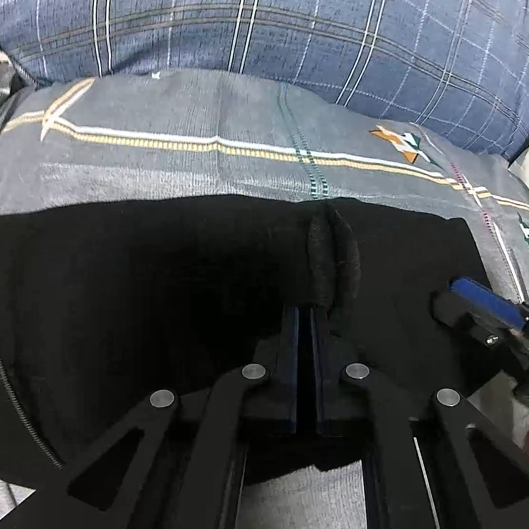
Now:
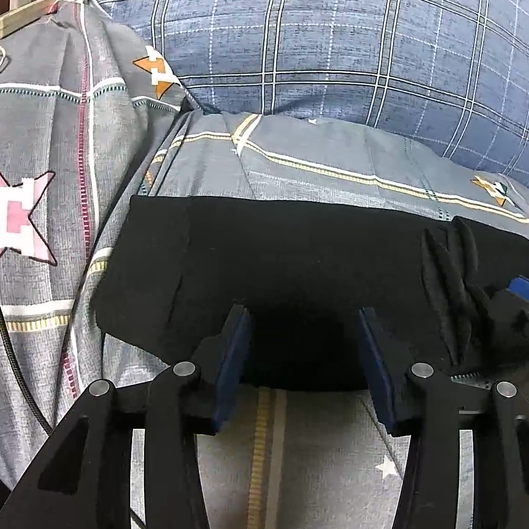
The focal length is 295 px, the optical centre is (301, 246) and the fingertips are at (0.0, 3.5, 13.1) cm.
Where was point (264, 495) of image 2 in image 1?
out of view
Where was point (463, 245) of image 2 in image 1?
[335, 246]
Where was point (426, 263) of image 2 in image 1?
[278, 273]
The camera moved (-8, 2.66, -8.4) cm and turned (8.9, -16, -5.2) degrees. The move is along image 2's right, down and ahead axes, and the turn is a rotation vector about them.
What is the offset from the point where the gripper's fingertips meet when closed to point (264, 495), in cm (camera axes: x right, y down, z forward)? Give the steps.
In image 1: out of view, so can't triangulate
Depth ≈ 12.6 cm
Right of the camera ≈ -2.2 cm
Down from the camera ≈ 14.6 cm
Offset = (right, down, depth) − fingertips = (-2.2, 14.6, 12.6) − (0.0, 3.5, 13.1) = (-2.2, 11.1, -0.5) cm
Between the fingers? no
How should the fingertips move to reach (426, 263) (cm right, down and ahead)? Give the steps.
In image 1: (278, 273)
Lens distortion: too large to triangulate
Depth ≈ 22.3 cm
Right of the camera ≈ 10.1 cm
Down from the camera ≈ 1.3 cm
Offset = (right, down, depth) − fingertips = (10.1, 1.3, 22.3) − (0.0, 3.5, 13.1) = (10.1, -2.2, 9.2) cm
Between the fingers? no
